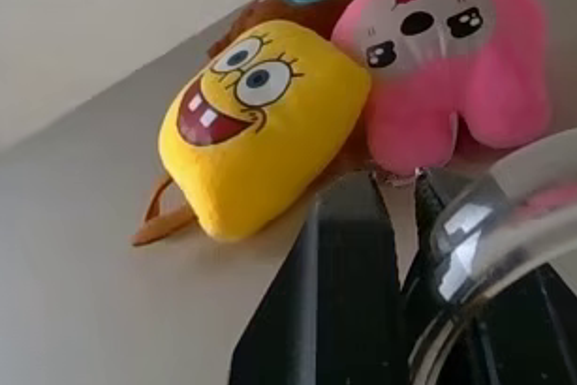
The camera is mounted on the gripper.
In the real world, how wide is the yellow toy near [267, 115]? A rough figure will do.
7 cm
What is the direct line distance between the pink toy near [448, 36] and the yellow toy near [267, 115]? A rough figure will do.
8 cm
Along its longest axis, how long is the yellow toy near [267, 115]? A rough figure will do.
11 cm
